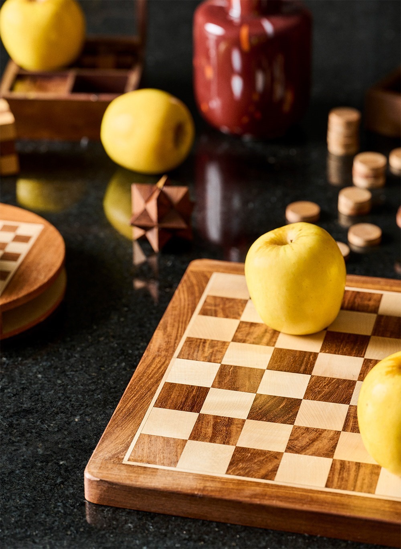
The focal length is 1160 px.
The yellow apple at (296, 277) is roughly 76 mm across.
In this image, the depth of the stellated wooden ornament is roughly 963 mm.
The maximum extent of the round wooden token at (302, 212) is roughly 30 mm.
